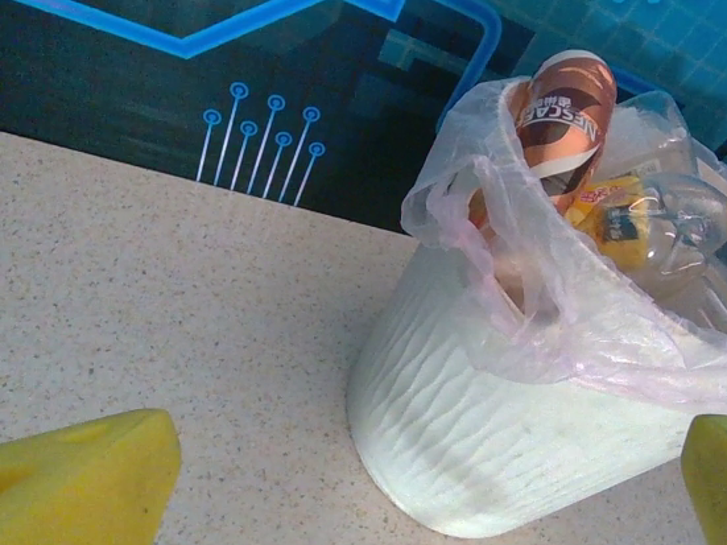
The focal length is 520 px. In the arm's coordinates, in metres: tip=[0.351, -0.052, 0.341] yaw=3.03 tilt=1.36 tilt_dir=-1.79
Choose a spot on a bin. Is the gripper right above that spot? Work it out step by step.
Bin: at (488, 421)
Spot straight below the gripper: below the image
Error right in the image: about 0.122 m
Error up in the image: about 0.123 m
Image right, in the arm's axes = (cos(yaw), sin(yaw)) = (cos(3.03), sin(3.03)) = (-0.994, 0.111)
Image up, in the arm's axes = (-sin(yaw), cos(yaw)) = (-0.111, -0.994)
Move = error right * image right + error up * image up = 0.122 * (-0.994, 0.111) + 0.123 * (-0.111, -0.994) = (-0.135, -0.109) m
New position = tip + move = (0.351, -0.052) + (-0.135, -0.109) = (0.216, -0.161) m
Length of the move = sqrt((-0.135)^2 + (-0.109)^2) = 0.174 m
Lined up (within 0.02 m)? 0.174 >= 0.02, so no
